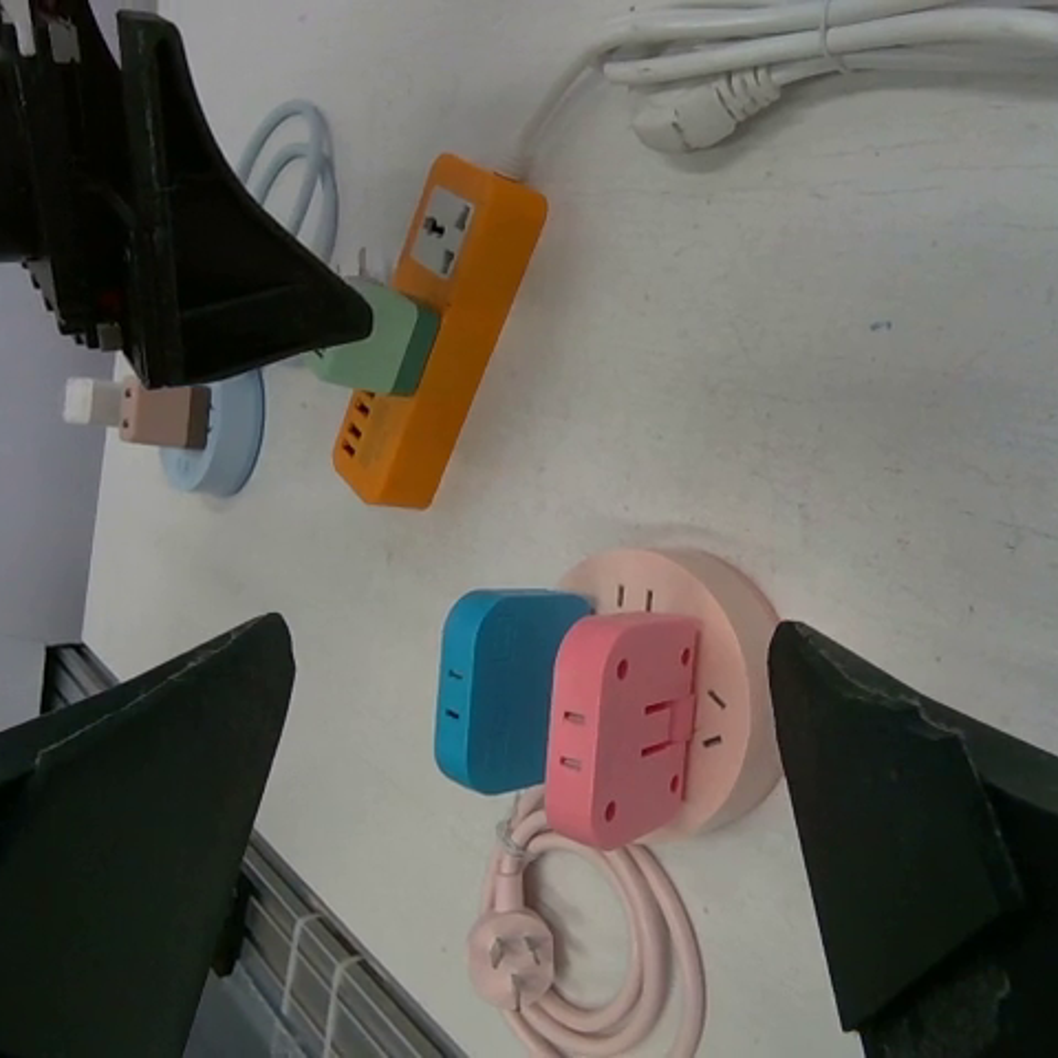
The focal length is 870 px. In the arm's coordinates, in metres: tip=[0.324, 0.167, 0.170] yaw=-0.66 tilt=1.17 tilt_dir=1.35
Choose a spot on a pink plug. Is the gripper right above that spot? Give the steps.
Pink plug: at (624, 666)
Spot straight below the gripper: (905, 635)
Gap right in the picture ≈ -0.049 m
Gap up in the picture ≈ -0.009 m
Picture right, in the arm's axes = (cos(yaw), sin(yaw)) = (cos(-0.66), sin(-0.66)) = (0.790, -0.613)
Picture up, in the arm's axes = (-sin(yaw), cos(yaw)) = (0.613, 0.790)
Move = gap right × picture right + gap up × picture up = -0.049 × (0.790, -0.613) + (-0.009) × (0.613, 0.790) = (-0.044, 0.023) m
New position = tip + move = (0.324, 0.167) + (-0.044, 0.023) = (0.280, 0.190) m
Distance to move = √((-0.044)² + 0.023²) = 0.050 m
Lined up (within 0.02 m)? 0.050 ≥ 0.02, so no
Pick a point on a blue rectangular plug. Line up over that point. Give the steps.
Blue rectangular plug: at (503, 638)
Spot straight below the gripper: (905, 635)
Gap right in the picture ≈ -0.096 m
Gap up in the picture ≈ -0.002 m
Picture right, in the arm's axes = (cos(yaw), sin(yaw)) = (cos(-0.66), sin(-0.66)) = (0.790, -0.613)
Picture up, in the arm's axes = (-sin(yaw), cos(yaw)) = (0.613, 0.790)
Move = gap right × picture right + gap up × picture up = -0.096 × (0.790, -0.613) + (-0.002) × (0.613, 0.790) = (-0.077, 0.057) m
New position = tip + move = (0.324, 0.167) + (-0.077, 0.057) = (0.247, 0.224) m
Distance to move = √((-0.077)² + 0.057²) = 0.096 m
Lined up before moving (within 0.02 m)? 0.096 ≥ 0.02, so no
